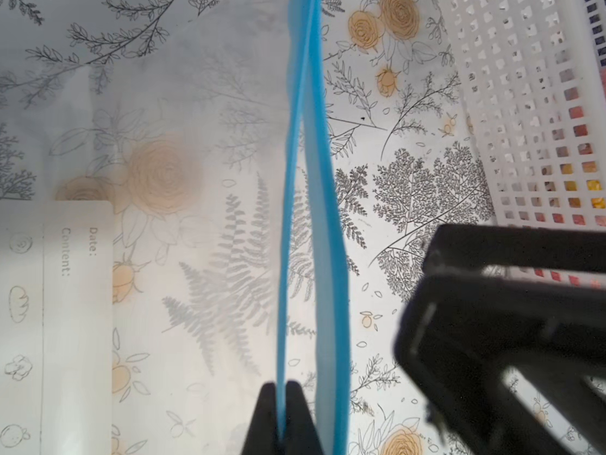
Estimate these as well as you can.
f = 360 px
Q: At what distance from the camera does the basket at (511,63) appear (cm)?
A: I'd say 24.7 centimeters.
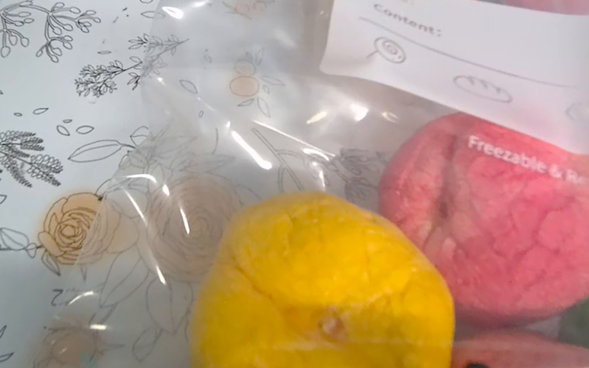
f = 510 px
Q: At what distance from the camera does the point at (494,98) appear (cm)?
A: I'd say 15.2 centimeters.
